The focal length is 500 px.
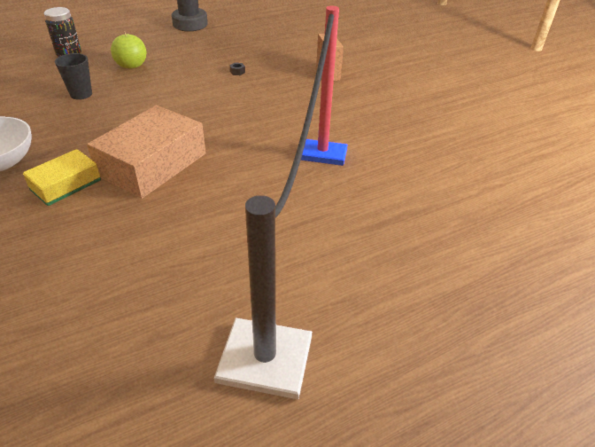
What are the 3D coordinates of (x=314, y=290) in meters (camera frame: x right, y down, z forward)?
(0.024, 0.092, 0.685)

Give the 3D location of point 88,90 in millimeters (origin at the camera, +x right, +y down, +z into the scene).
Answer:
(-448, -286, 1061)

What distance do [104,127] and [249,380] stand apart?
2.121 ft

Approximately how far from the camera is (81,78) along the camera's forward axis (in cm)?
103.1

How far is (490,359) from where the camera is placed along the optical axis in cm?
61.1

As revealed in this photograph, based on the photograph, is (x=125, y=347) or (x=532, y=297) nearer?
(x=125, y=347)

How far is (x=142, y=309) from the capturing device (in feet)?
2.144

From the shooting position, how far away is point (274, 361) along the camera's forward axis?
1.915 ft

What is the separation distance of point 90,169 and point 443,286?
0.593 m

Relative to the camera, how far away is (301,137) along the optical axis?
64.1 cm

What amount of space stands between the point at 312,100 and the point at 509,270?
374 millimetres

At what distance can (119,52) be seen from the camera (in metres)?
1.127

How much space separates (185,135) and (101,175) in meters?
0.161

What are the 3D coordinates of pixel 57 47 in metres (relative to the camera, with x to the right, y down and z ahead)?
(-0.575, -0.422, 1.186)

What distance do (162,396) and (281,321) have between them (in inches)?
6.69

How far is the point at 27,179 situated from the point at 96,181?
0.349 ft

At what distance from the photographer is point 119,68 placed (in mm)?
1176

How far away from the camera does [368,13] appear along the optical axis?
148.7cm

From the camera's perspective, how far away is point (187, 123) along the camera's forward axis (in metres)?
0.874
